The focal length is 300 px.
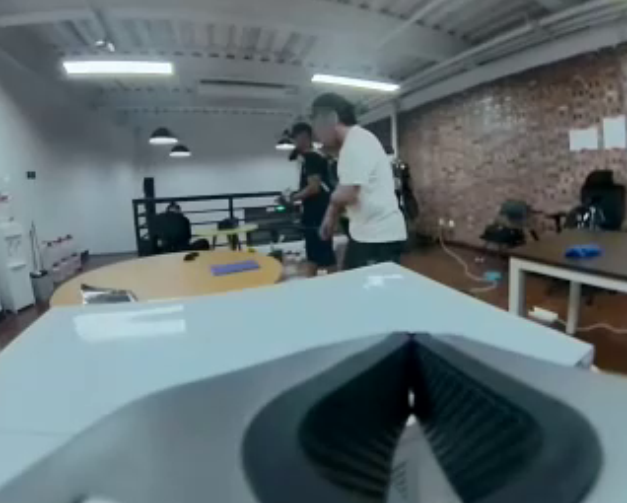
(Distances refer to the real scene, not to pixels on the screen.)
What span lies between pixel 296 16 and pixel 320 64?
181.5cm

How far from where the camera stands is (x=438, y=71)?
119.88 inches

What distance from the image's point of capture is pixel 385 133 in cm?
492.3

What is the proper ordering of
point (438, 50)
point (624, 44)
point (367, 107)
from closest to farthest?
1. point (624, 44)
2. point (438, 50)
3. point (367, 107)

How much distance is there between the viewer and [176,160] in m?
4.956

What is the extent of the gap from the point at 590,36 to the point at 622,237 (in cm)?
215.2

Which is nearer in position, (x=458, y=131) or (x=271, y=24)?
(x=271, y=24)

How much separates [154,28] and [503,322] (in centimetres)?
403.3

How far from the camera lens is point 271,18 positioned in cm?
216.4

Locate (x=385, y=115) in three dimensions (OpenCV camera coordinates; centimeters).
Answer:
(118.7, -237.9, 468.2)

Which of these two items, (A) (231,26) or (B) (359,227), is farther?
(A) (231,26)

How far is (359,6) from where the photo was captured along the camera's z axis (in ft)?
7.517

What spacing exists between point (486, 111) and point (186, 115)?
469.6 centimetres

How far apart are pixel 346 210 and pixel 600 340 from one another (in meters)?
1.789

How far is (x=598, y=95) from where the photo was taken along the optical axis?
1.578 metres

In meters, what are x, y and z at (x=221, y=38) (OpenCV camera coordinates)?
(-1.263, -2.471, 3.069)

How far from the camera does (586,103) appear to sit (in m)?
1.709

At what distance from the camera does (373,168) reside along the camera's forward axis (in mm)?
1392

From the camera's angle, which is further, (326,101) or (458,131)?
(458,131)

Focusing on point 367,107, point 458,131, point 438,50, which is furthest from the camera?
point 367,107

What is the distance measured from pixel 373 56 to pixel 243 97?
7.538 feet

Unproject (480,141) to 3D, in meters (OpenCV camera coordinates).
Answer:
(2.035, -1.344, 3.066)

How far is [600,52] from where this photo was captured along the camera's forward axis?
1410 millimetres
